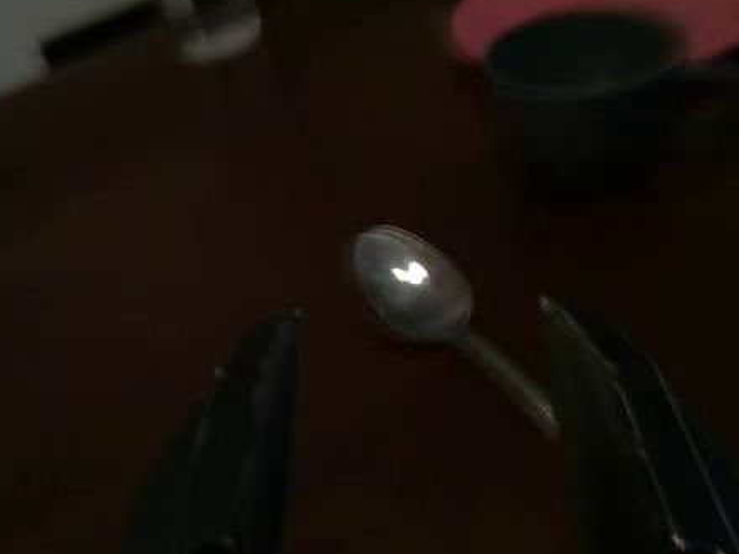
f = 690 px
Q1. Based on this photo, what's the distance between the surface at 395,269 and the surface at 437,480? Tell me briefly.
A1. Looks like 9.1cm.

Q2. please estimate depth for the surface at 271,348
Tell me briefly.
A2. Roughly 9.2cm.

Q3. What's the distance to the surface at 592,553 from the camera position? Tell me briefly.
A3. Looks like 8.3cm.

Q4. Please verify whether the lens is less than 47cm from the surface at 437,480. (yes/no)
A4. yes

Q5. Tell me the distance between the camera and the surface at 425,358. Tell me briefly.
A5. 26.1cm.

